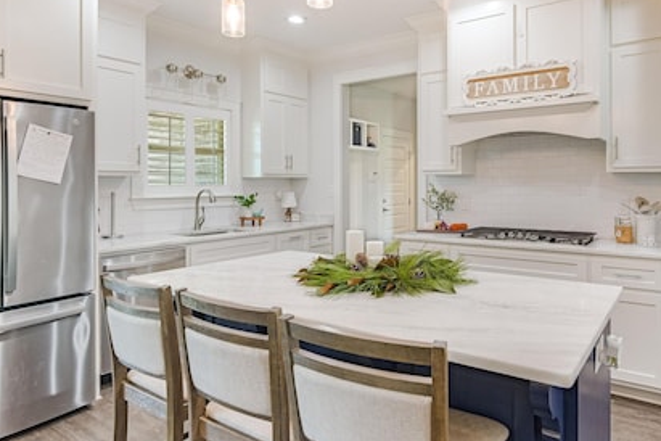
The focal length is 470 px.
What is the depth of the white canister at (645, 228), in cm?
315.8
